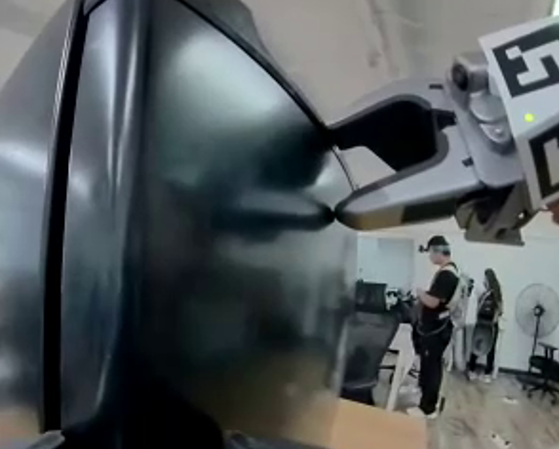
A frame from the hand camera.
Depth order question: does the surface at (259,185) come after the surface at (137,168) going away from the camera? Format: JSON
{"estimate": true}
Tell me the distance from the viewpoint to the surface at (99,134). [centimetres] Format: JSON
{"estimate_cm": 8.2}
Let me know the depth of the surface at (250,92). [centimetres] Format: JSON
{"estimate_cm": 14.0}
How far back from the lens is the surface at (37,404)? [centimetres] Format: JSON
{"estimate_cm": 6.7}
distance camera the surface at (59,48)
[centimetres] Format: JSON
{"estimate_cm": 9.8}
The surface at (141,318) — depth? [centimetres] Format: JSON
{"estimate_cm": 7.4}
